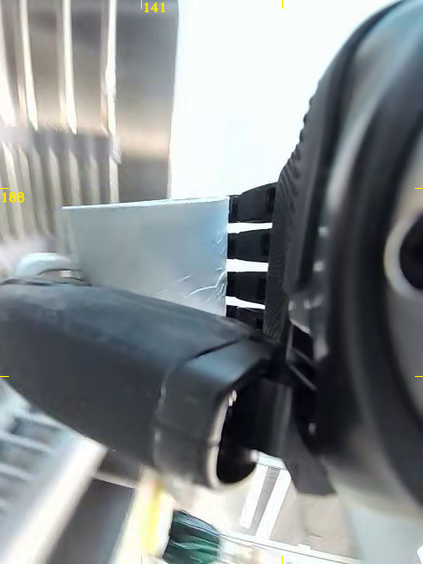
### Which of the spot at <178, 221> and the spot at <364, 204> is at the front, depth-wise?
the spot at <364, 204>

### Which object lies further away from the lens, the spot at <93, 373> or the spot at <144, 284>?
the spot at <144, 284>

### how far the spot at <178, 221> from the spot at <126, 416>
approx. 68 millimetres

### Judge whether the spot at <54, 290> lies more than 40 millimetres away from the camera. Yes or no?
yes

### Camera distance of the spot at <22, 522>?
approx. 146 millimetres

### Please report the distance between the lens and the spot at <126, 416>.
approx. 70 millimetres

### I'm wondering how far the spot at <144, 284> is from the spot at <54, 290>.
approx. 31 millimetres

